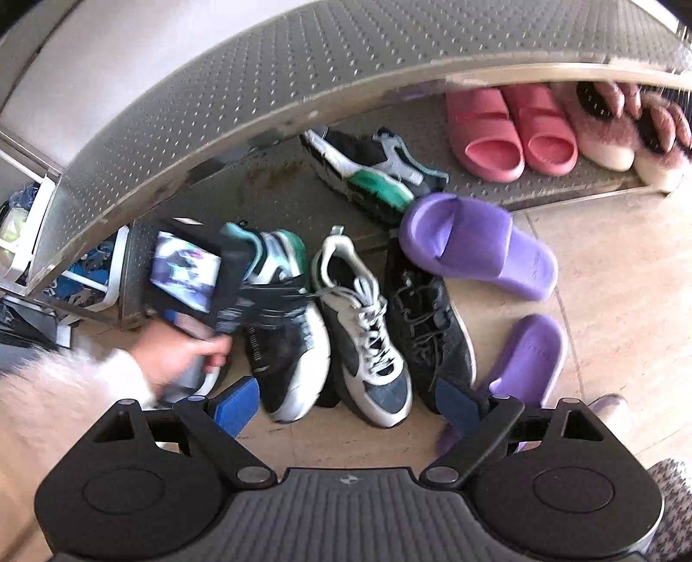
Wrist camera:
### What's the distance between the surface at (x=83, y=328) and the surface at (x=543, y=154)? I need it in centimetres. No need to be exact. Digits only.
120

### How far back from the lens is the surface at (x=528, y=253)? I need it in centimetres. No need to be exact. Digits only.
38

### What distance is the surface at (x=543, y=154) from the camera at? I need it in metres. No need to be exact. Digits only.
0.38

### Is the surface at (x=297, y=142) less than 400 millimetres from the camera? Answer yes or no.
no

